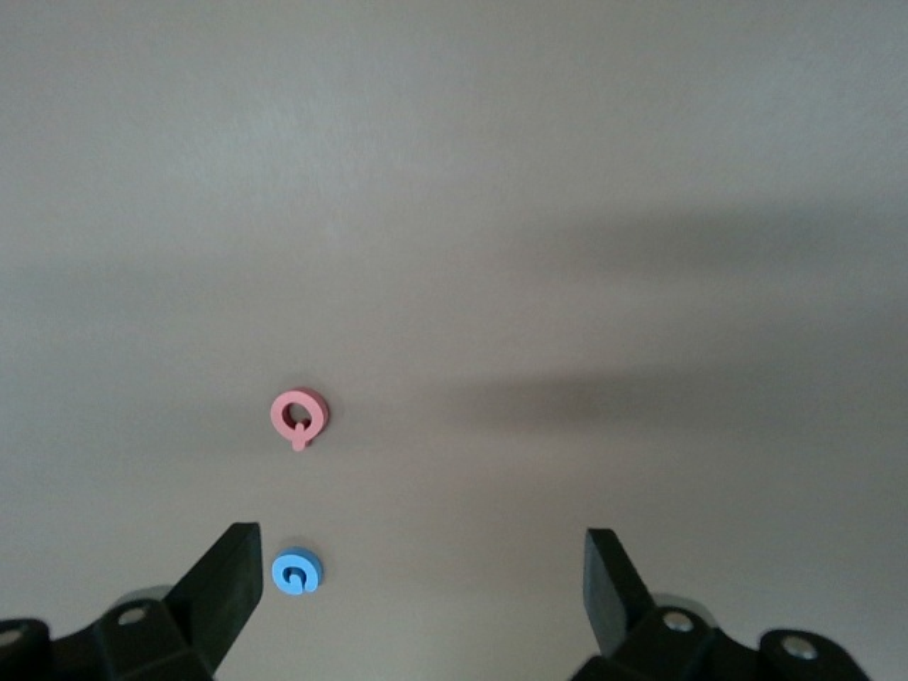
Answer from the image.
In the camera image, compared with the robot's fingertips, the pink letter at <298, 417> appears higher.
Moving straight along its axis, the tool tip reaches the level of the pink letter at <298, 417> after 6.9 in.
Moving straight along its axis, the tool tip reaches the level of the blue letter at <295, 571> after 7.6 in.
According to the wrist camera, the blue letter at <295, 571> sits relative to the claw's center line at 4.2 in down.
